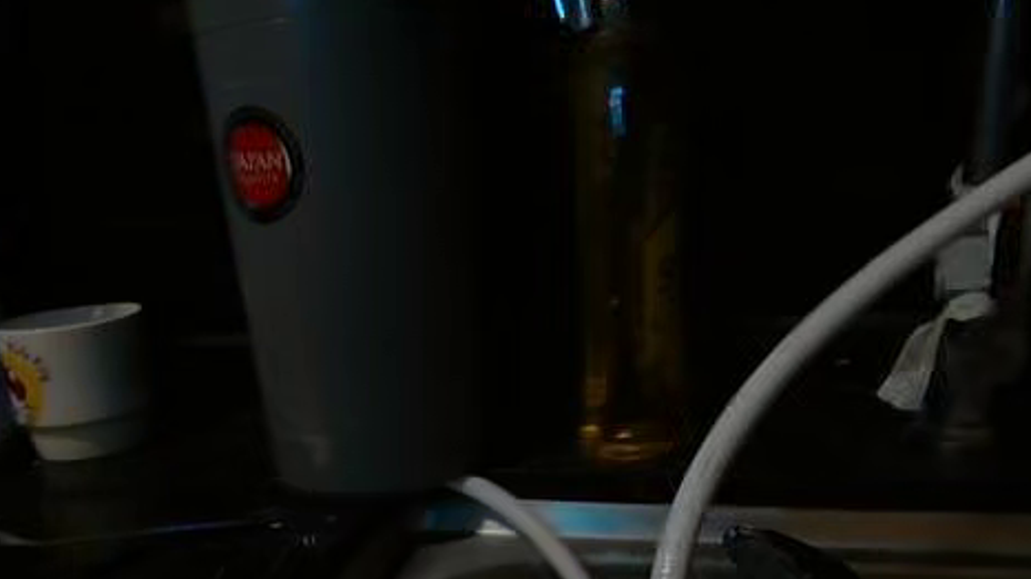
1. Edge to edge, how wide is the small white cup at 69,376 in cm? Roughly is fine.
7
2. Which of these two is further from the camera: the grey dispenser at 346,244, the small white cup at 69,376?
small white cup
